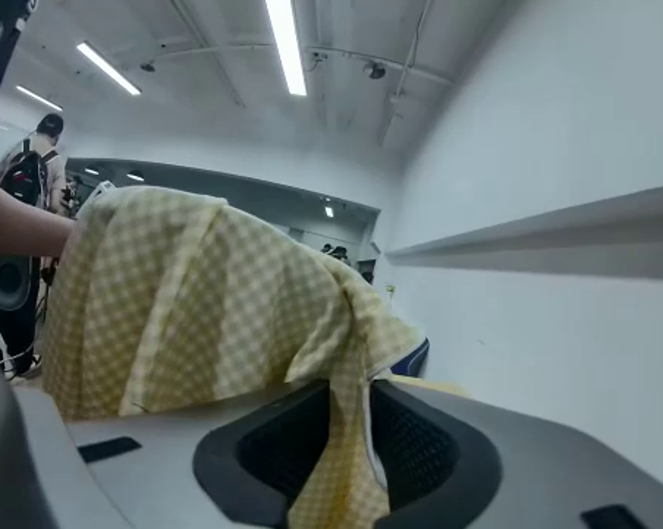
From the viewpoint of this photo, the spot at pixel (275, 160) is 338 cm away.
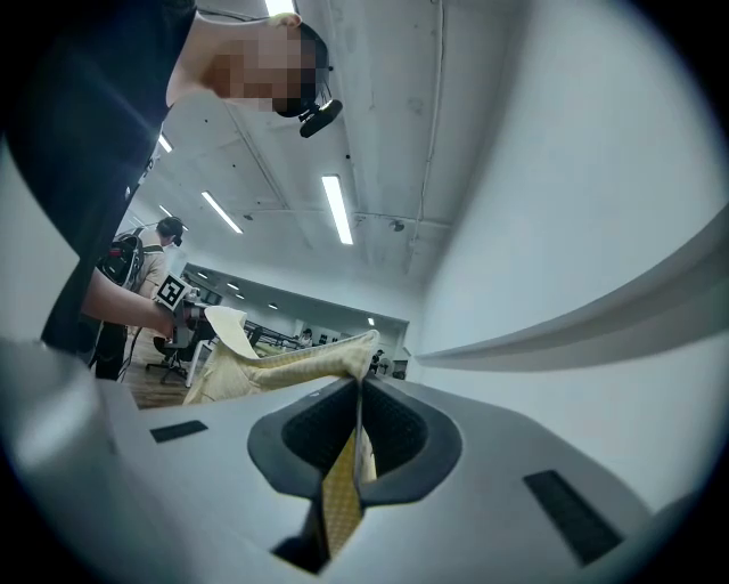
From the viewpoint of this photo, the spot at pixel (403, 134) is 143 cm away.
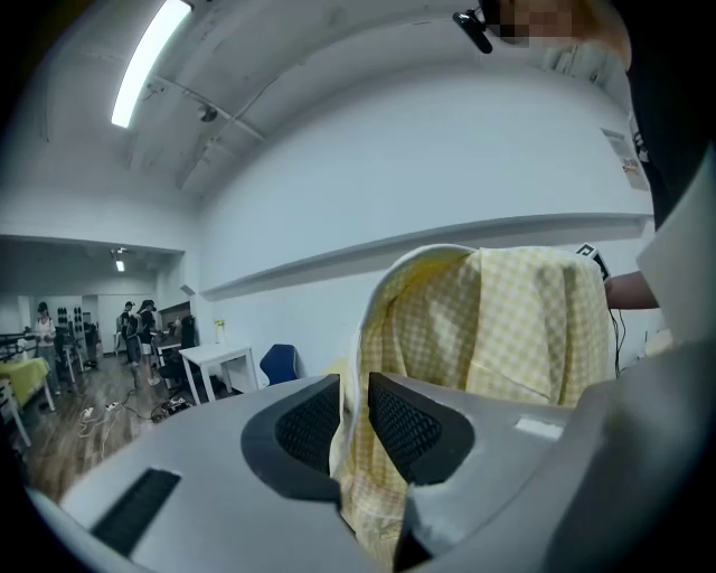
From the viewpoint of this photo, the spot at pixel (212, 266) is 180 cm away.
